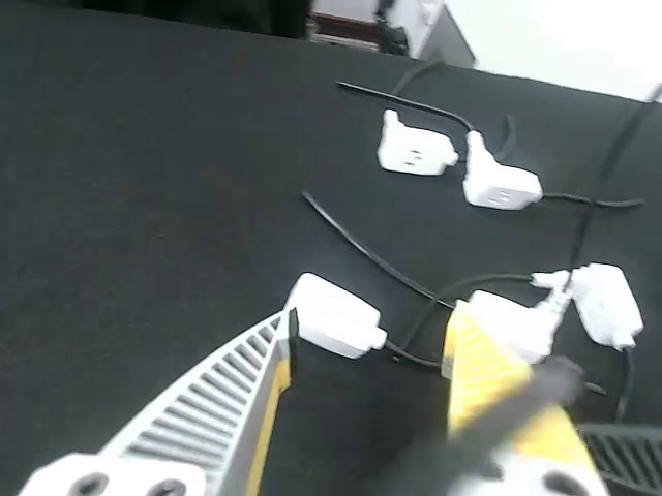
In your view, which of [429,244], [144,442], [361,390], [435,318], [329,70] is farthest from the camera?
[329,70]

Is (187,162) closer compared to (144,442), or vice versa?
(144,442)

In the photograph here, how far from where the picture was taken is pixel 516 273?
0.35 m

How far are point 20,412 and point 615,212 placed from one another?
18.52 inches

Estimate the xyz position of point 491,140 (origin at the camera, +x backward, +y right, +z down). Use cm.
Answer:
(-46.7, 16.2, -10.7)

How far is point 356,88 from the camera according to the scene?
1.594 ft

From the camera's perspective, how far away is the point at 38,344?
0.26m

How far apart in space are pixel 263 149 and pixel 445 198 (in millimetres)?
163

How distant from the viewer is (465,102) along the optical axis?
19.84 inches

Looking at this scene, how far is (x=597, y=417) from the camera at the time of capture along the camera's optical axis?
28.2 cm

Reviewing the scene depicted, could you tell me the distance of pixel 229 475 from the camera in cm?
8.1

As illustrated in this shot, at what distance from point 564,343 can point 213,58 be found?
16.44 inches

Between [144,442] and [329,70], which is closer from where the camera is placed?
[144,442]

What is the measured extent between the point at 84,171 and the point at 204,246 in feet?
0.38

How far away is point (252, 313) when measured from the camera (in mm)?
296

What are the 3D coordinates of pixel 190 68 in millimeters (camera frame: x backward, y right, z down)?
(-466, -138, -177)

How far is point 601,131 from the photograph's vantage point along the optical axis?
20.05 inches
